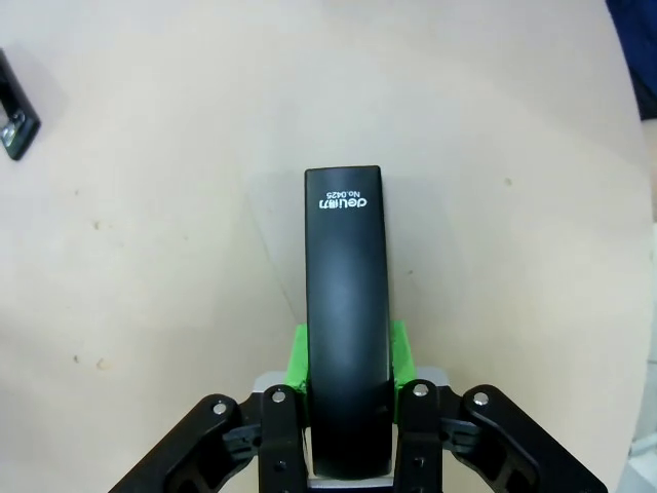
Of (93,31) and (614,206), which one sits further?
(93,31)

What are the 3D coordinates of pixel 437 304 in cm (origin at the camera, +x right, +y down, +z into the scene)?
(4.8, 2.2, 15.9)

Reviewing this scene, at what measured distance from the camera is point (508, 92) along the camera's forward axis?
6.01 inches

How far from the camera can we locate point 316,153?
0.16 m

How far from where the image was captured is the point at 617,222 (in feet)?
0.49

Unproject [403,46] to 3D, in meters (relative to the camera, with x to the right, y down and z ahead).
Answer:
(0.036, -0.098, 0.156)

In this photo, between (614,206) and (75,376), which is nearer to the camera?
(614,206)

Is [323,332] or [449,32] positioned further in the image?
[449,32]

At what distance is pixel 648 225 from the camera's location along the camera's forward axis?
0.15 m

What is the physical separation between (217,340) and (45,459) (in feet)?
0.64

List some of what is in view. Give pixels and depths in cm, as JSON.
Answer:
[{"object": "black stapler", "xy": [346, 309], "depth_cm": 11.9}]

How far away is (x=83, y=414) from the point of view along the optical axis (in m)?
0.18

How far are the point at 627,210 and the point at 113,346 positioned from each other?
0.28m

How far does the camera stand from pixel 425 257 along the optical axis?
15.9 cm

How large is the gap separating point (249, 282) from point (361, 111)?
0.303 feet

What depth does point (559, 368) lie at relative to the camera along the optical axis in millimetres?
155

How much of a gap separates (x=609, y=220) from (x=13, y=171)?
0.35 meters

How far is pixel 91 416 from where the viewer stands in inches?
7.09
